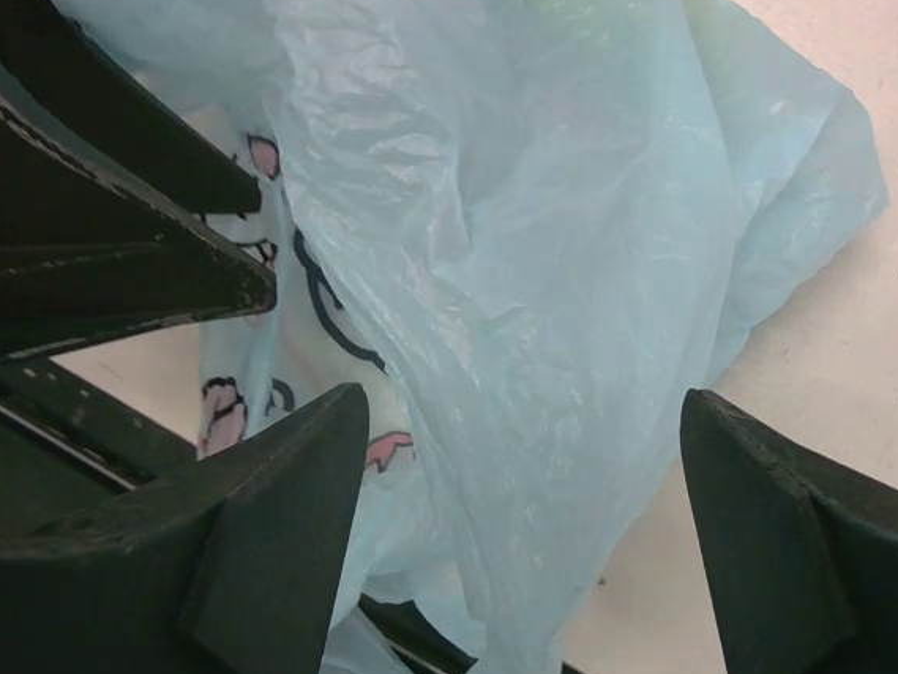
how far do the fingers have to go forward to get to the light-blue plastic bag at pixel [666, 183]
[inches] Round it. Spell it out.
five inches

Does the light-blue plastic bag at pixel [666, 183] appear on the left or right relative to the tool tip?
right

